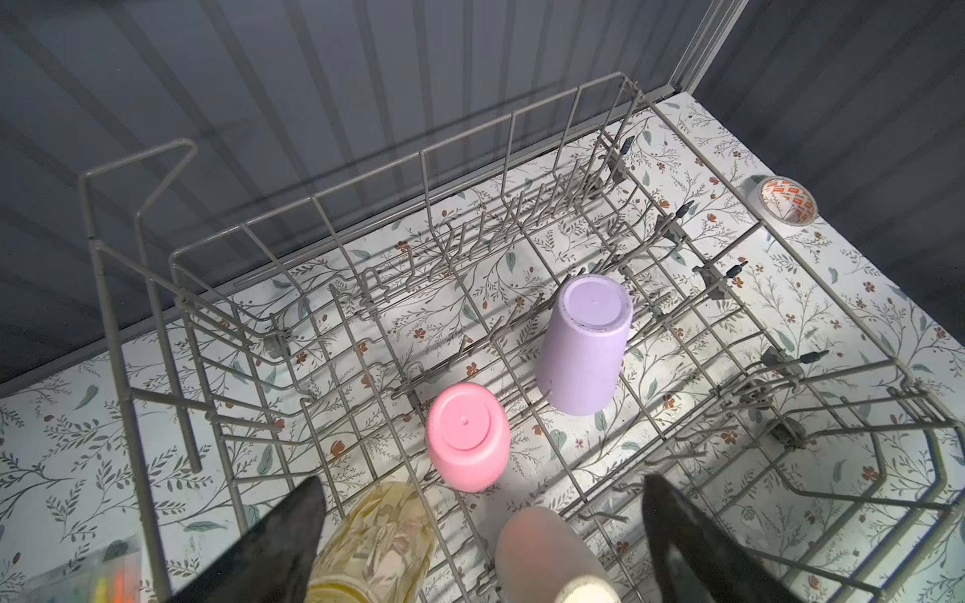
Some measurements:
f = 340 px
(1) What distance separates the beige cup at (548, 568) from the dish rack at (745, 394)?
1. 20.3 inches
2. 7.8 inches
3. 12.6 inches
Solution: 3
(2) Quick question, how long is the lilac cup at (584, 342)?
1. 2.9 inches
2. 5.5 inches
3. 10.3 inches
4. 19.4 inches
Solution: 2
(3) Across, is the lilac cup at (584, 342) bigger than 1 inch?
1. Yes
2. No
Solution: 1
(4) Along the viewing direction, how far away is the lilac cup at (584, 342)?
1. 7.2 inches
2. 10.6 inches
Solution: 2
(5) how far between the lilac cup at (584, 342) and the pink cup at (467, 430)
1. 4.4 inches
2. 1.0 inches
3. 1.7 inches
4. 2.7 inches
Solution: 1
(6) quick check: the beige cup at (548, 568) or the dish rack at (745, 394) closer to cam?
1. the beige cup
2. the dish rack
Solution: 1
